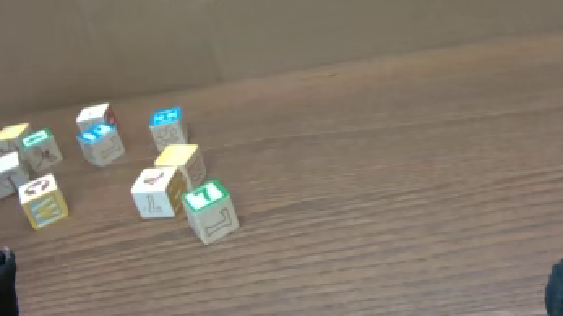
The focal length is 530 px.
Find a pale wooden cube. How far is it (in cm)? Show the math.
Pixel: (213, 221)
Edges: (198, 187), (223, 236)
Apparent span = sqrt((223 - 198)^2 + (236 - 187)^2) = 55 px
Physical span: about 4.1 cm
Distance from the camera = focal length * physical span / apparent span = 530 * 4.1 / 55 = 39.5 cm
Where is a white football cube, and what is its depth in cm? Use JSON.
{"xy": [98, 140], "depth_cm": 51.7}
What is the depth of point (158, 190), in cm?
41.3
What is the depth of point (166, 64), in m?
0.65
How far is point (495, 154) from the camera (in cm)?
41.5
